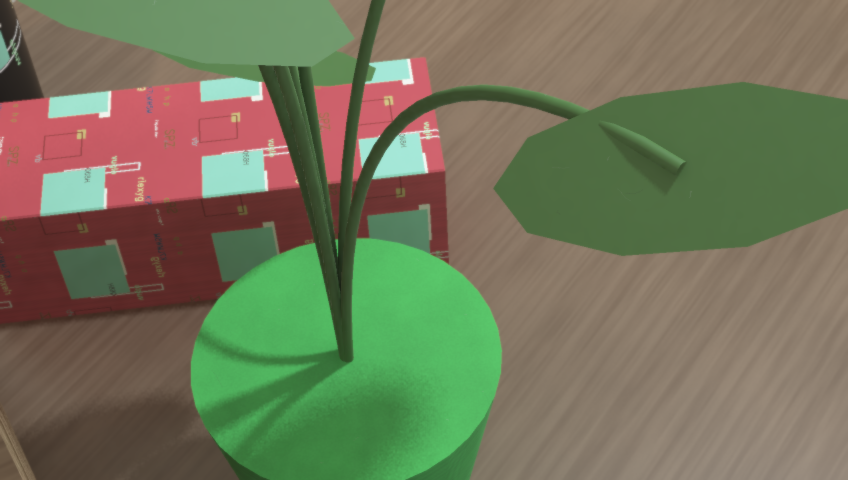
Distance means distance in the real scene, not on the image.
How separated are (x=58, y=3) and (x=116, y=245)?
0.37 meters

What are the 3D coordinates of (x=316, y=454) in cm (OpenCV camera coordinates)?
(-3.8, 7.6, 50.4)

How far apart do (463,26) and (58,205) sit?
0.913 ft

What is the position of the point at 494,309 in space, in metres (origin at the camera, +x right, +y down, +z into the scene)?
(0.034, 0.033, 0.675)

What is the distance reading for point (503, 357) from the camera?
657mm

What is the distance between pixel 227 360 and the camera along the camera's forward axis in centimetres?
53.2

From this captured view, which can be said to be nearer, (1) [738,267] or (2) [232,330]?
(2) [232,330]

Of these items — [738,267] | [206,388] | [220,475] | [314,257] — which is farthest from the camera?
[738,267]

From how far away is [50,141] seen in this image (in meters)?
0.66

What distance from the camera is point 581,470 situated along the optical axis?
2.022 ft

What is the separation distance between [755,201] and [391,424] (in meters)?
0.23

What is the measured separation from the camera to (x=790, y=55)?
2.565 ft

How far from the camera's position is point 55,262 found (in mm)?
652

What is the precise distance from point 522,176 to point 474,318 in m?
0.22

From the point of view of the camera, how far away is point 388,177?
0.64 m

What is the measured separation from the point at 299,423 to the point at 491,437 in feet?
0.46

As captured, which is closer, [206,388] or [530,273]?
[206,388]

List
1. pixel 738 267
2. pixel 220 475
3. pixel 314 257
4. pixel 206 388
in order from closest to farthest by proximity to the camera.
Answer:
pixel 206 388, pixel 314 257, pixel 220 475, pixel 738 267

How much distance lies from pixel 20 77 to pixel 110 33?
443 millimetres

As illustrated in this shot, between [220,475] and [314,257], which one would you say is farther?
[220,475]

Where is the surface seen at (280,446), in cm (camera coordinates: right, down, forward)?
(-5.1, 7.4, 50.7)

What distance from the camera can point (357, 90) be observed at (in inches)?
16.90

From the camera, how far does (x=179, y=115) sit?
665mm
